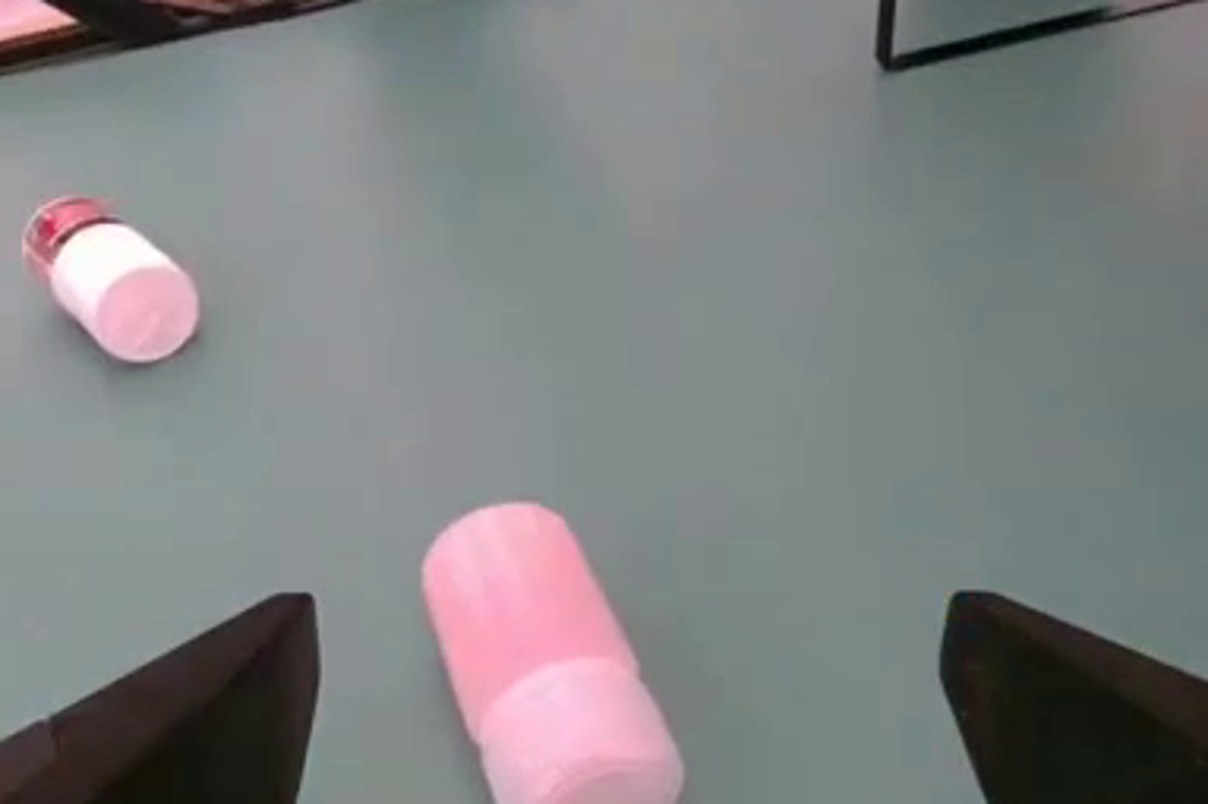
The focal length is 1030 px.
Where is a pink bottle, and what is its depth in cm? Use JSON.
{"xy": [566, 723], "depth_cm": 16.8}
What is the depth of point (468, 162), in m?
0.39
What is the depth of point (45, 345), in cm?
33.9
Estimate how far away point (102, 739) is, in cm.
7.1
